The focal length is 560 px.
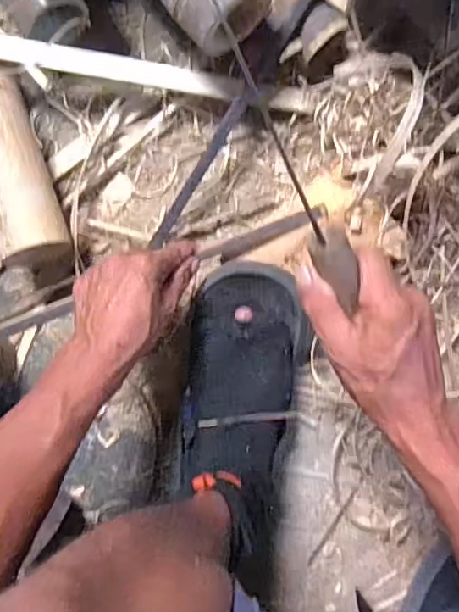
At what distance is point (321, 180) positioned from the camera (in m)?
0.565

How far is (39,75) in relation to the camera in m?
0.615

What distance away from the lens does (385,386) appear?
0.369m

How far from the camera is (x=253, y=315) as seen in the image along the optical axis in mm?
545

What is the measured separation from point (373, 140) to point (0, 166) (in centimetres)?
37.3

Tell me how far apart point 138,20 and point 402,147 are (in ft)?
1.129

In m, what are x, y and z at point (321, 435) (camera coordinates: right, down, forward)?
(0.098, 0.135, 0.602)

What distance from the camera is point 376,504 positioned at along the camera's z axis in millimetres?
598

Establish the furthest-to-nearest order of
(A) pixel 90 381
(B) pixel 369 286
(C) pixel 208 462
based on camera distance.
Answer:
(C) pixel 208 462 → (A) pixel 90 381 → (B) pixel 369 286

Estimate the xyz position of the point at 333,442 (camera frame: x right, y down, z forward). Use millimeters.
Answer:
(111, 143, 602)

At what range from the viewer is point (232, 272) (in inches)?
21.55

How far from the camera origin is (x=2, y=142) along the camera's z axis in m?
0.553

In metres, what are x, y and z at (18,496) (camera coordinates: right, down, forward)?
(-0.139, 0.124, 0.383)

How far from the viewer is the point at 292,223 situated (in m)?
0.564

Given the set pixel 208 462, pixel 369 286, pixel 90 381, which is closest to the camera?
pixel 369 286

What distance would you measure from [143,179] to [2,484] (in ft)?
1.155

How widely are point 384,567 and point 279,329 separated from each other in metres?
0.278

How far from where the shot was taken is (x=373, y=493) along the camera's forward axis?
0.598 meters

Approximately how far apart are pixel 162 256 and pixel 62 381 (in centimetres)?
13.6

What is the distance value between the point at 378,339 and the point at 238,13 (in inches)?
14.19

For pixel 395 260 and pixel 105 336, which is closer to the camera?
pixel 105 336

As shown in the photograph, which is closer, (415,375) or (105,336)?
(415,375)

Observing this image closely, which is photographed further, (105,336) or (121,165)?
(121,165)
